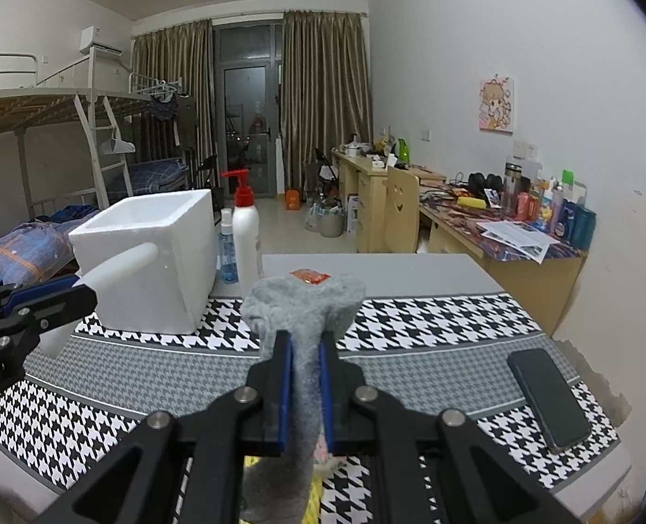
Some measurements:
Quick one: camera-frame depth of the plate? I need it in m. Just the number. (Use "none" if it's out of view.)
none
